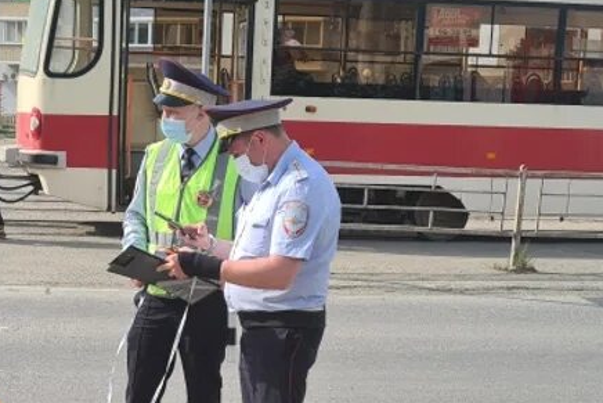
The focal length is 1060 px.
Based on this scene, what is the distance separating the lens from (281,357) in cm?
375

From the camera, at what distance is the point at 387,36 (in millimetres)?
14500

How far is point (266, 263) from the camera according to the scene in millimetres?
3614

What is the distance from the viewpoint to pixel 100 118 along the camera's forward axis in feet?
43.9

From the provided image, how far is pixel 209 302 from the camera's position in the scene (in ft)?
14.7

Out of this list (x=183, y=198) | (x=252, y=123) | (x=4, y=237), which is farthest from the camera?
(x=4, y=237)

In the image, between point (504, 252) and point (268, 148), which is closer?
point (268, 148)

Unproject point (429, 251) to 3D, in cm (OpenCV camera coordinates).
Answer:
(165, 66, 1420)

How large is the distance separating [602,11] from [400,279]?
5.62 meters

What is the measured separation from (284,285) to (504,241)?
1225 cm

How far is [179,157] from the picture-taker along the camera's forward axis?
4.49m

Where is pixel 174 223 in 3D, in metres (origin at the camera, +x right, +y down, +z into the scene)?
(-0.50, 0.09, 4.21)

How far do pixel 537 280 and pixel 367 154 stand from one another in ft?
10.6

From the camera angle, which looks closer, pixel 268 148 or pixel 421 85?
pixel 268 148

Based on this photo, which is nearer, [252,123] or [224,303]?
[252,123]

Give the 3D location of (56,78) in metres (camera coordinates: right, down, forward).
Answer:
(-3.11, -1.57, 13.30)

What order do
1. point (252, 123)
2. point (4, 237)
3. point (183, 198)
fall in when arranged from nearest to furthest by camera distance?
point (252, 123), point (183, 198), point (4, 237)

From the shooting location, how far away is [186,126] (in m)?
4.50

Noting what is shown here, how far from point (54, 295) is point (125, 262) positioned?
5930mm

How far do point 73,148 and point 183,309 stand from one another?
9.23 metres

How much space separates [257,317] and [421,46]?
11261 millimetres

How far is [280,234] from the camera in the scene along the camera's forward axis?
3.63m

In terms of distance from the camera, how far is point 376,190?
49.3ft
